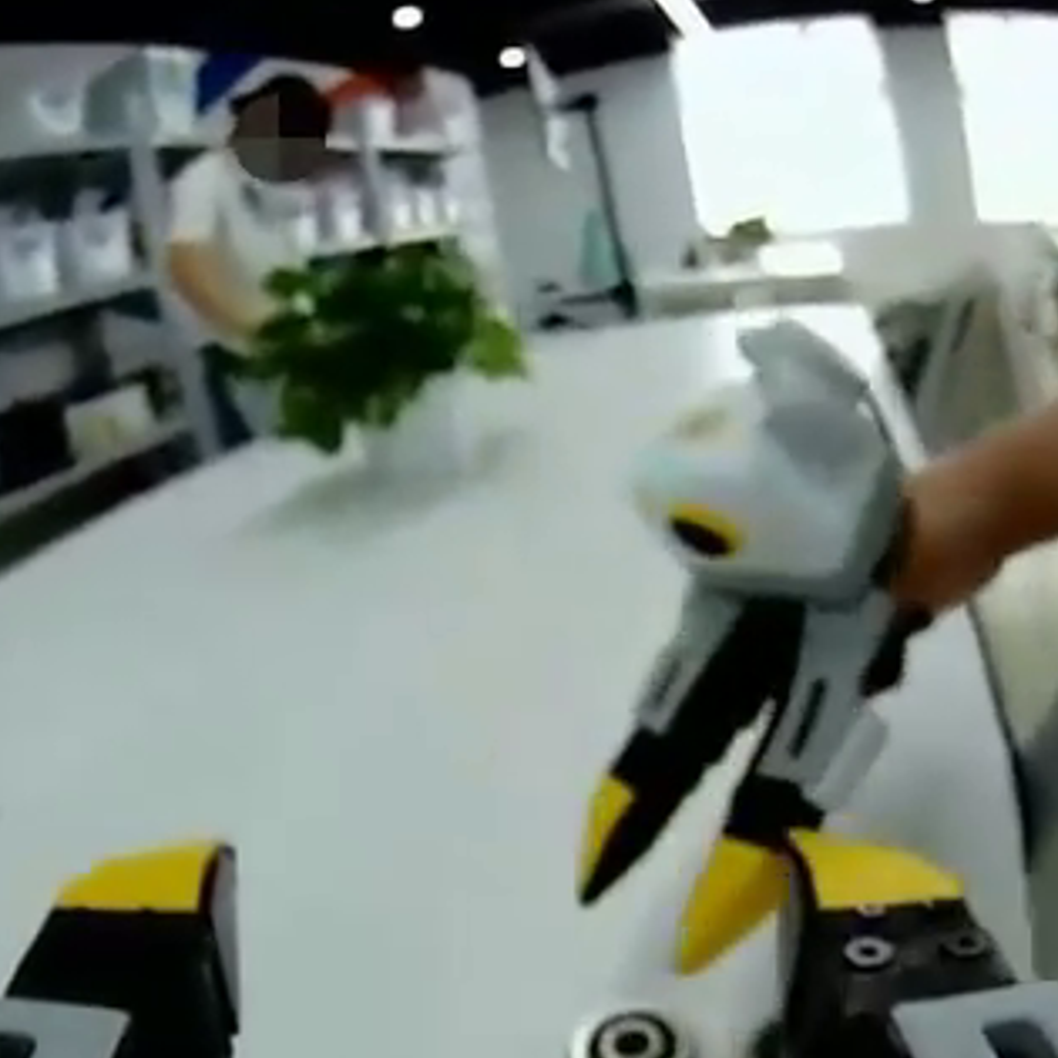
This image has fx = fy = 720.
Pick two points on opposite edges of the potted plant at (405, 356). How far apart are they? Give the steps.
Actual span ~ 34.7 cm
Edge pixels: (243, 356), (525, 356)
Span in pixels = 525 - 243 = 282 px
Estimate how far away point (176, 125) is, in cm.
229.1
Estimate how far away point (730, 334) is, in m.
1.489
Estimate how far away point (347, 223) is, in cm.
332.8
